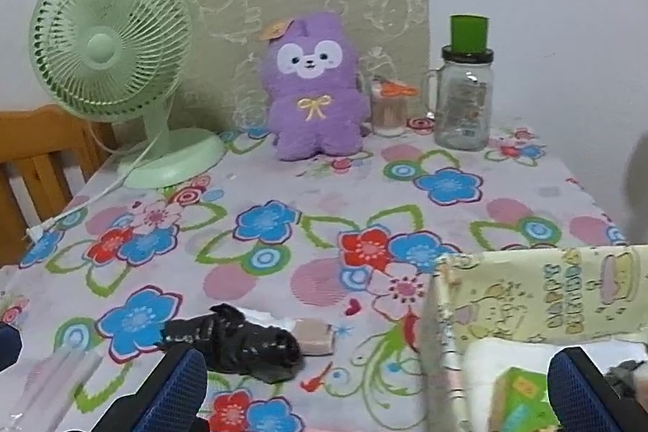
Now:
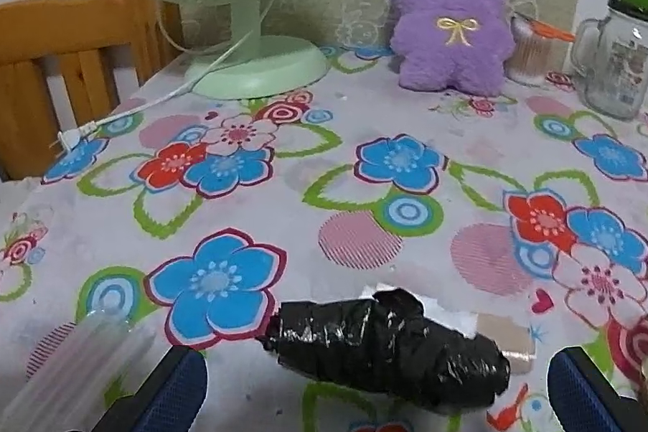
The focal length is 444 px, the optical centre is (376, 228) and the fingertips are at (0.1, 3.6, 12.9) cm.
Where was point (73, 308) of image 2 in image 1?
[51, 347]
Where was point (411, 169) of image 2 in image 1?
[273, 227]
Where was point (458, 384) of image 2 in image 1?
[254, 355]
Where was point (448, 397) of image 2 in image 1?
[253, 364]
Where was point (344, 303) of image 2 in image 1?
[199, 318]
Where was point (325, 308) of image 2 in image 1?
[189, 322]
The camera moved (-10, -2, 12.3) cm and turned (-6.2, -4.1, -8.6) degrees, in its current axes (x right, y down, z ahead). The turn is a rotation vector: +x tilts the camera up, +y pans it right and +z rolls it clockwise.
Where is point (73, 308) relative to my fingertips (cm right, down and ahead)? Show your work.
In image 1: (51, 347)
Lens distortion: too large to triangulate
Depth ≈ 22.4 cm
Right of the camera ≈ -18.7 cm
Down from the camera ≈ 4.9 cm
Offset = (right, down, depth) − fingertips = (-18.7, 4.9, 22.4) − (0.1, 3.6, 12.9) = (-18.8, 1.3, 9.5) cm
Between the fingers? no
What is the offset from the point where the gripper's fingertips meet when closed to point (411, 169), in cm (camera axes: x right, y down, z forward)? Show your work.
In image 1: (273, 227)
Lens distortion: small
With the camera's turn undone = (273, 227) rotated by (6.2, 4.1, 8.6) degrees = (310, 166)
Disparity in x = 310 − 411 = -101 px
Pixels from centre = 310 − 376 = -66 px
Depth = (focal length × move right − pixels from centre × move ahead) ÷ disparity = (444 × (-10) − (-66) × 12.3) ÷ (-101) = (-4440 − (-811.8)) ÷ (-101) = -3628.2 ÷ (-101) = 35.9 cm
Right of the camera = (x − centre x) × depth ÷ focal length = (411 − 376) × 35.9 ÷ 444 = 2.8 cm
Down from the camera = (y − centre y) × depth ÷ focal length = (169 − 228) × 35.9 ÷ 444 = -4.8 cm
Offset = (right, down, depth) − fingertips = (2.8, -4.8, 35.9) − (0.1, 3.6, 12.9) = (2.7, -8.4, 23.0) cm
Between the fingers? no
